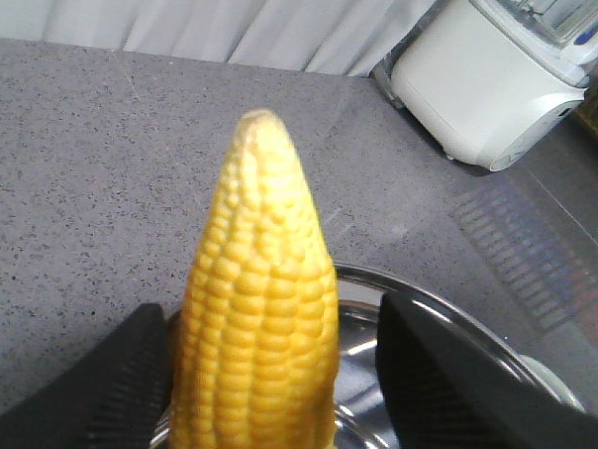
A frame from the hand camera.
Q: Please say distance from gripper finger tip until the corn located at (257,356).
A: 2 centimetres.
